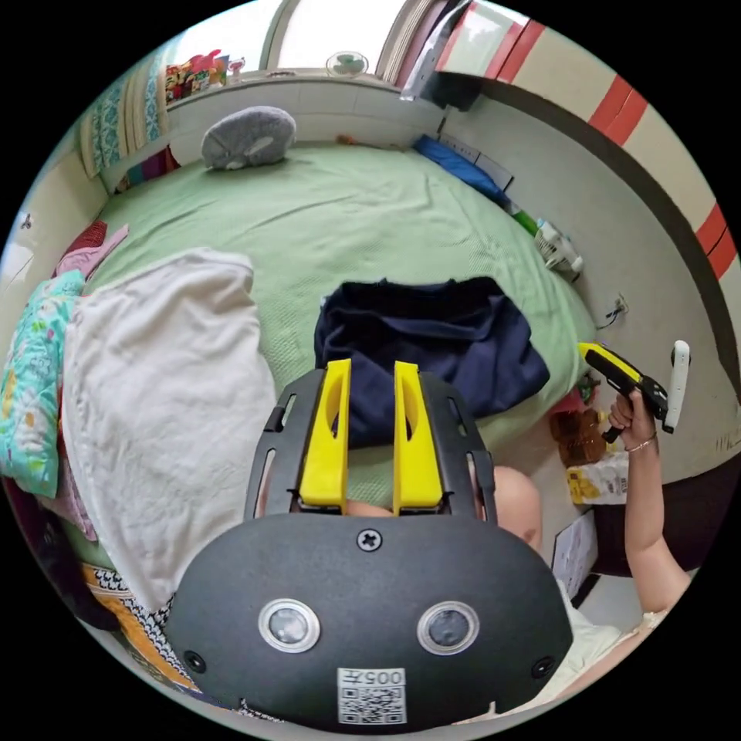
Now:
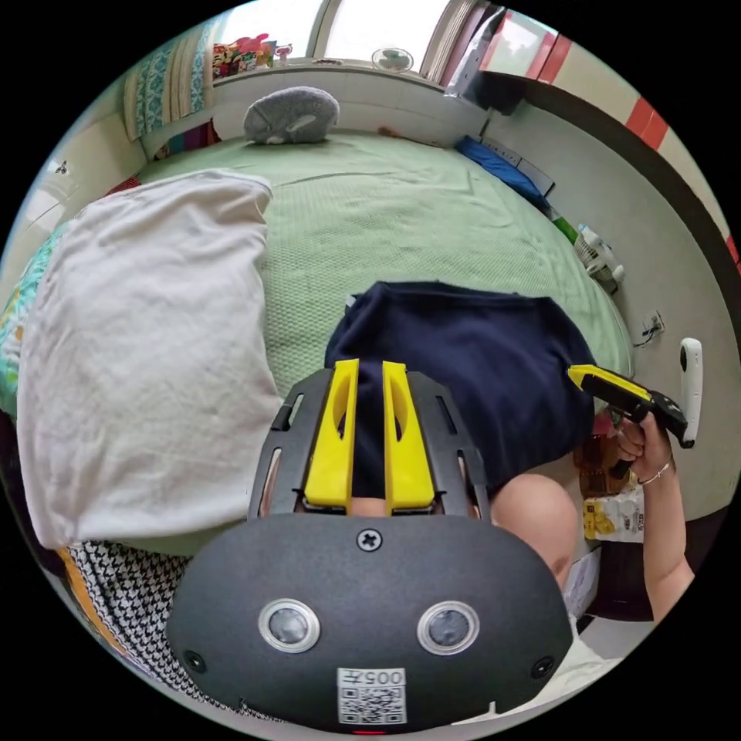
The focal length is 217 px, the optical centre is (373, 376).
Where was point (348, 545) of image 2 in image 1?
on the gripper
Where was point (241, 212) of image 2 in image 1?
[233, 300]
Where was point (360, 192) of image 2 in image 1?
[326, 229]
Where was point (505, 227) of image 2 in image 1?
[464, 241]
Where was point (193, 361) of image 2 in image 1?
[240, 443]
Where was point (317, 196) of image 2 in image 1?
[287, 240]
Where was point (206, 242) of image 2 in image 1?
[212, 338]
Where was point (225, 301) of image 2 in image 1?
[247, 391]
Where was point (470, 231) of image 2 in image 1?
[430, 256]
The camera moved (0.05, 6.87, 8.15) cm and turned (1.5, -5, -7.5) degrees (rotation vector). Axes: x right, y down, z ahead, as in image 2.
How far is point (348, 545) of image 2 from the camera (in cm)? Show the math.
Match in image 1: it moves with the camera, so can't triangulate
Depth ~ 4.5 cm
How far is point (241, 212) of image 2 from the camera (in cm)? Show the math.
Match in image 1: (233, 300)
Lens distortion: too large to triangulate
Depth ~ 17.5 cm
